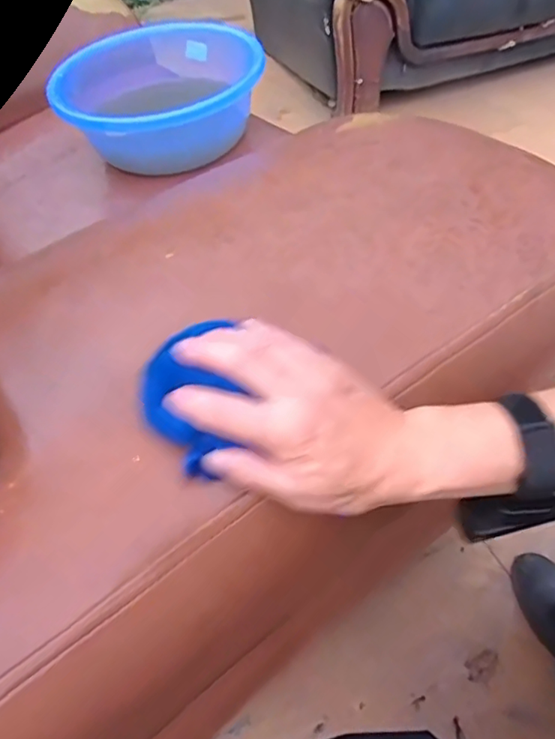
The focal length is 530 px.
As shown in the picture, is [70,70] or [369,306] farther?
[70,70]

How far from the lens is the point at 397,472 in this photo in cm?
31.4

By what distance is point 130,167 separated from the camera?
2.730 ft

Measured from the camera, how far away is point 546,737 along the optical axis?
2.291 feet

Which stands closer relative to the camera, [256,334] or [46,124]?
[256,334]

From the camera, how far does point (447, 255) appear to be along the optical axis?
0.449 meters

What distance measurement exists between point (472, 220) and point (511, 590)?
60.2cm

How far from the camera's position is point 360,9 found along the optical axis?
63.74 inches

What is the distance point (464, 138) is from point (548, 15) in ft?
5.858

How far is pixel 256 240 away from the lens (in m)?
0.469

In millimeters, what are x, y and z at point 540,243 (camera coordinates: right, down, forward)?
(236, -114, 478)

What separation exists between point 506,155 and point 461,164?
0.059 meters

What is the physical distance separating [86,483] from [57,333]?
144 mm

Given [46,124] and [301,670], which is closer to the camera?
[301,670]

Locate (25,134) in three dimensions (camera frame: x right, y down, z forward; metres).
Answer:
(-0.471, -0.439, 0.992)

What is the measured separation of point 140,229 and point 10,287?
0.132 m

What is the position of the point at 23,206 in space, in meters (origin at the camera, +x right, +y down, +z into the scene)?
(-0.404, -0.259, 0.844)

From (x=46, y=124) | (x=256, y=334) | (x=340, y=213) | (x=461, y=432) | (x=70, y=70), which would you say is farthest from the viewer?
(x=46, y=124)

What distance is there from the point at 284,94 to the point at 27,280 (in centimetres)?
187.2

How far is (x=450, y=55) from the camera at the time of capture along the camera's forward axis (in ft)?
6.015

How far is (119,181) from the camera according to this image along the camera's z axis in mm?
844

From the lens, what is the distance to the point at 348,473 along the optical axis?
1.018ft

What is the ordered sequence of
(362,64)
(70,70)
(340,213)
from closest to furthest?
1. (340,213)
2. (70,70)
3. (362,64)
